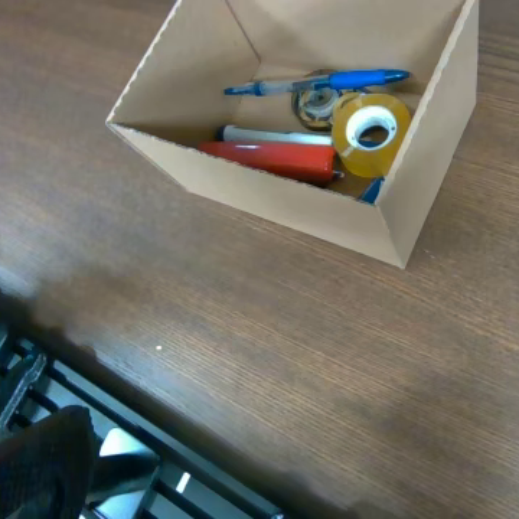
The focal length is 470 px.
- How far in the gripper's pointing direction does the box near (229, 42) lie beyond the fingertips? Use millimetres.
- Roughly 322 millimetres.
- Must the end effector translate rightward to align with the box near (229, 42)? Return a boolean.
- false
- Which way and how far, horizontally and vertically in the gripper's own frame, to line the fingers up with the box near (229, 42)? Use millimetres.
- In the end effector's frame, pointing the fingers straight at the box near (229, 42) calls for a shift of 72 millimetres to the left and 73 millimetres up.
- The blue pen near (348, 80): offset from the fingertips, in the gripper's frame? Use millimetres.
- Measured from the fingertips in gripper coordinates, the blue pen near (348, 80) lies 18 millimetres to the right, 48 millimetres up and 291 millimetres forward.
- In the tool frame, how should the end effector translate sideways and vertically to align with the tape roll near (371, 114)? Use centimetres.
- Move the gripper 3.3 centimetres to the right and 2.7 centimetres up.
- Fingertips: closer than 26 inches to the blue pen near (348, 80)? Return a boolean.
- true
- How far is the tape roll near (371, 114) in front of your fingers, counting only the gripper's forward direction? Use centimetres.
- About 26.1 centimetres, forward only.
